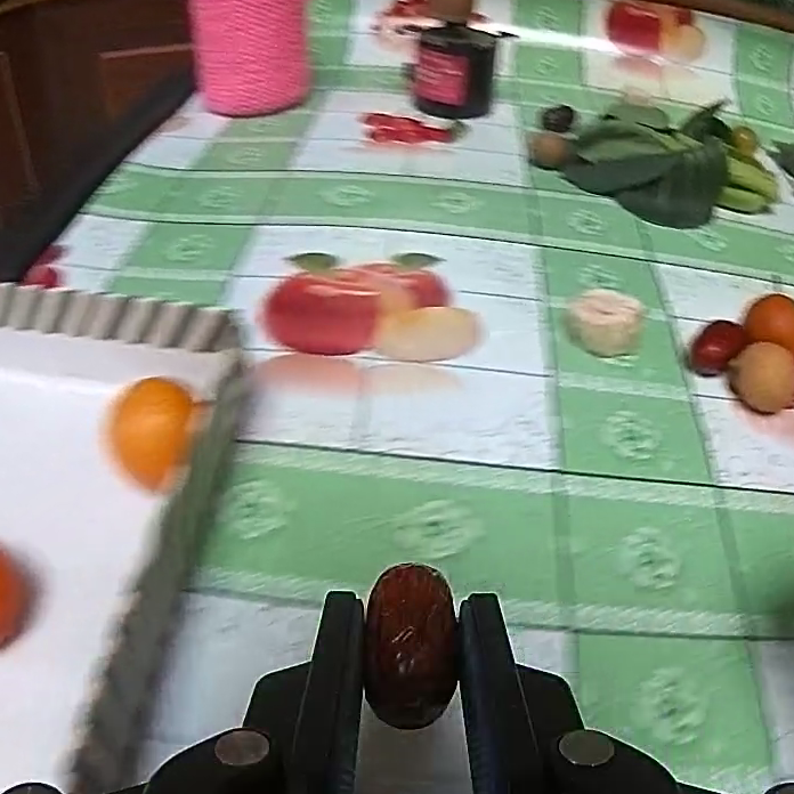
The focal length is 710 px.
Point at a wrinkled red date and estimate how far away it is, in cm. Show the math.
Position in the image: (412, 633)
Edge pixels: (410, 565), (410, 728)
Apparent span = 728 - 565 = 163 px
Real span ≈ 2.8 cm
Distance from the camera = focal length × real span / apparent span = 710 × 2.8 / 163 = 12.2 cm
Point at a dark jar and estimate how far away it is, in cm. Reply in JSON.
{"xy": [456, 57], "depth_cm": 40.0}
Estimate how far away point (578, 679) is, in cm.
18.0
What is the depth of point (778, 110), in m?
0.495
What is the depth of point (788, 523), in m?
0.220
